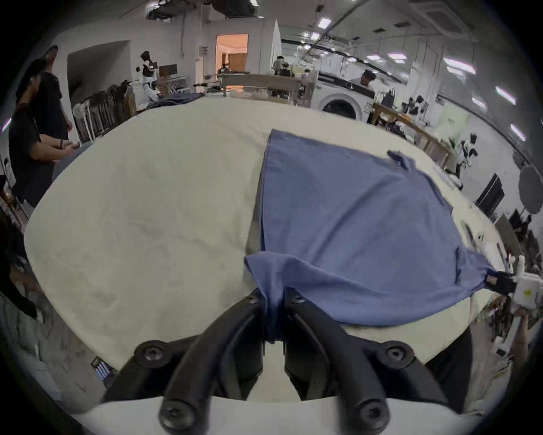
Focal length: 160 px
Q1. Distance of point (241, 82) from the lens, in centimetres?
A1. 116.1 cm

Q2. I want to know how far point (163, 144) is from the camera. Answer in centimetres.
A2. 32.6 cm

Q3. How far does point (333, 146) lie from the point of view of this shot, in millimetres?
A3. 416 mm

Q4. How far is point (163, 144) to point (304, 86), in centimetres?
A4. 149.5 cm

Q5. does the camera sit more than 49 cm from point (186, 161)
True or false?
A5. false

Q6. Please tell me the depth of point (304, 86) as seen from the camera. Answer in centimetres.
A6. 119.1 cm

